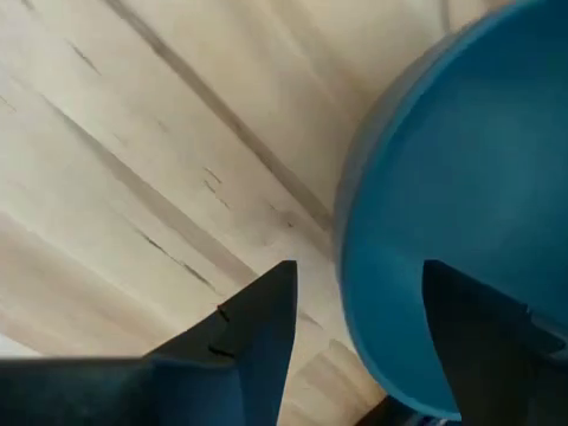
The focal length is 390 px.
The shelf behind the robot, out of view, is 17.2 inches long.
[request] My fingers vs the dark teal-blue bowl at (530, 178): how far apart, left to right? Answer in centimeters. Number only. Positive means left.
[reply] -8.9
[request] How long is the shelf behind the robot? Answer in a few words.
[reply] 17.2 inches
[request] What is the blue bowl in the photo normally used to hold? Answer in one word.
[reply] Food
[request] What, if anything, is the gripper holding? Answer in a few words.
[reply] Nothing, its fingers are open
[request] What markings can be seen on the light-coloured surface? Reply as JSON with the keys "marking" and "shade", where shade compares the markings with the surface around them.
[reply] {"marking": "wood grain streaks", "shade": "darker"}
